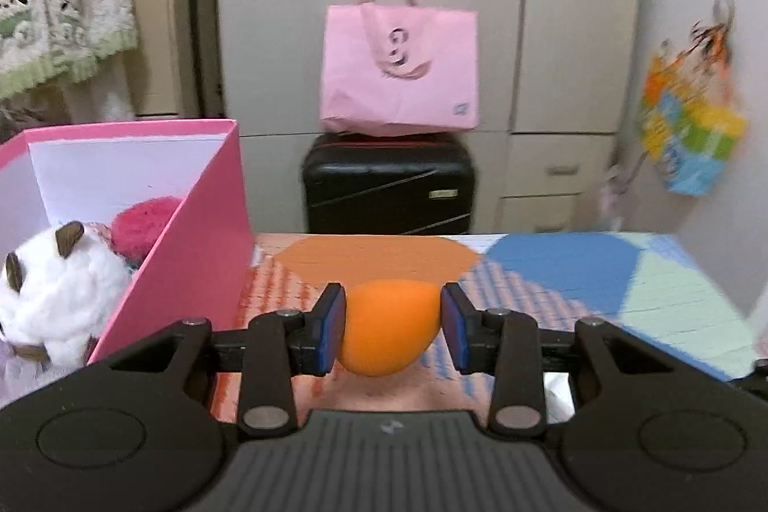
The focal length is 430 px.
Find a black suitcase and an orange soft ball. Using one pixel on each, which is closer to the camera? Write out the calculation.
Black suitcase: at (387, 184), depth ≈ 83.1 cm
Orange soft ball: at (387, 327), depth ≈ 14.6 cm
Comparison: 14.6 < 83.1
Closer: orange soft ball
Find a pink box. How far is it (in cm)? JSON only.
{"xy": [195, 253], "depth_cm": 18.8}
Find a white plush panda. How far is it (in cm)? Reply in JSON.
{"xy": [60, 287], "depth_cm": 15.4}
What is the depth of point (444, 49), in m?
0.841
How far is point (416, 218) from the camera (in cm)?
86.3
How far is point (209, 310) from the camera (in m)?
0.204
